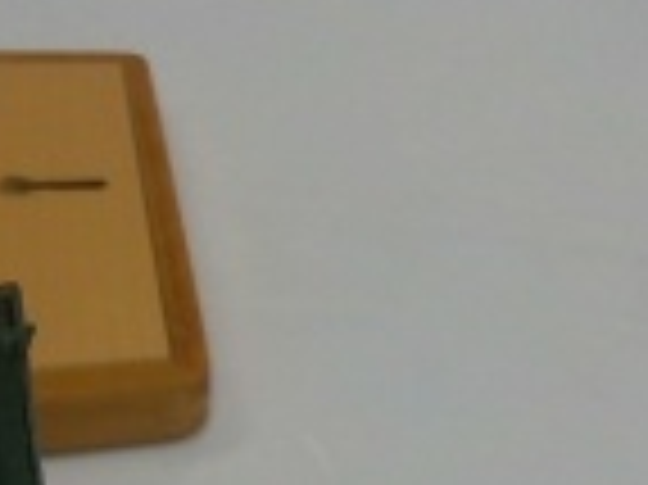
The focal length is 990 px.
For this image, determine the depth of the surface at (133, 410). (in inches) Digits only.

9.1

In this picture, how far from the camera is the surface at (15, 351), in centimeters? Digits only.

8.4

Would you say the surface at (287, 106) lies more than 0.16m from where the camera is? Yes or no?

yes

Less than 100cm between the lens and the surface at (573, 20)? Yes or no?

yes

